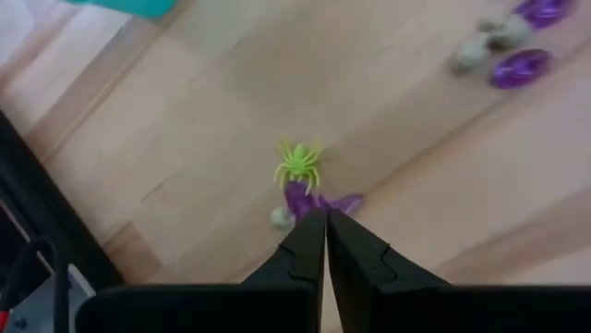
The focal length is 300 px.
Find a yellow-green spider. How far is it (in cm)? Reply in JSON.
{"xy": [298, 169], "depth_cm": 17.0}
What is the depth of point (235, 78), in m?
0.170
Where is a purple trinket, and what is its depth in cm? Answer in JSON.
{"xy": [518, 70], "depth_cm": 14.0}
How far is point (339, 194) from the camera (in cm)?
16.8
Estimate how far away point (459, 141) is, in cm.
15.0
